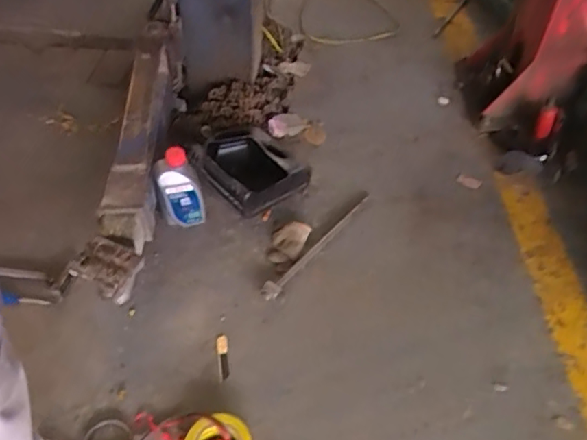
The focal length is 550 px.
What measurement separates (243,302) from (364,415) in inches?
13.37

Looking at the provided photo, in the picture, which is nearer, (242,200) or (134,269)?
(134,269)

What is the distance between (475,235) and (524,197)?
221mm

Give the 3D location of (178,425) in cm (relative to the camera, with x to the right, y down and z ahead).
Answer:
(-20.9, 37.4, 99.2)

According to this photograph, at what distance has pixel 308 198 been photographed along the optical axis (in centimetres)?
141.3

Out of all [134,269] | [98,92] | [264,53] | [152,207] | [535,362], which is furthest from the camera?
[264,53]

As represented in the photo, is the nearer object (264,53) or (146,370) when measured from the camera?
(146,370)

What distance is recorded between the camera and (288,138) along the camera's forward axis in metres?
1.549

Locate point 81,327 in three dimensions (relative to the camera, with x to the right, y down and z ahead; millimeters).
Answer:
(-439, 224, 1132)

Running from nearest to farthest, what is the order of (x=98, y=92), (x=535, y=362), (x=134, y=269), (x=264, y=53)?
(x=134, y=269) < (x=535, y=362) < (x=98, y=92) < (x=264, y=53)

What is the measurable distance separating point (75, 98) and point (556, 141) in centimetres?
145.7

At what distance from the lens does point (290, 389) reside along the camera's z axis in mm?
1068

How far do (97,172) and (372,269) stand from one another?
745 millimetres

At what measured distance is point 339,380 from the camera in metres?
1.098

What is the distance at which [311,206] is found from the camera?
140.6 cm

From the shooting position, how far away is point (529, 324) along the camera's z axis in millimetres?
1203

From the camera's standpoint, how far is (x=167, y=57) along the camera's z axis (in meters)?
1.483

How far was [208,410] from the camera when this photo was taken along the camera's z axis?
1.002m

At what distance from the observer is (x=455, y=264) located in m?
1.334

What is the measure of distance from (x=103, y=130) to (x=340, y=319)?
2.644 ft

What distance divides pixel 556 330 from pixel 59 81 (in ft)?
5.123

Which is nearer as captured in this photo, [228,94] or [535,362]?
[535,362]

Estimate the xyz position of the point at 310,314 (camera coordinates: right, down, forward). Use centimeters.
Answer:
(3.6, 20.4, 118.2)
